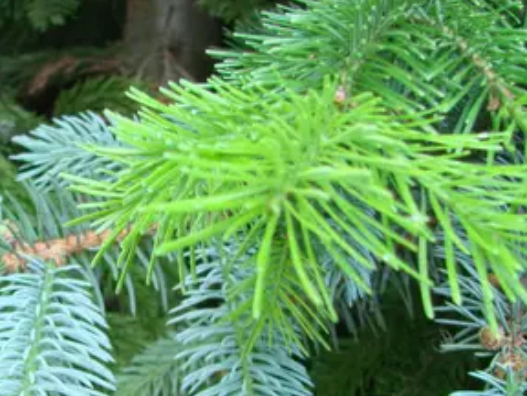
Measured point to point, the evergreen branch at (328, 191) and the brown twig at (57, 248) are 17.4 cm apart.
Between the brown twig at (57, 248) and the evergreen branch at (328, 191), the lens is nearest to the evergreen branch.
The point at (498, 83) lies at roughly 40.1 cm from the camera.
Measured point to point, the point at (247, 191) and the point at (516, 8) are 16.5 cm apart.
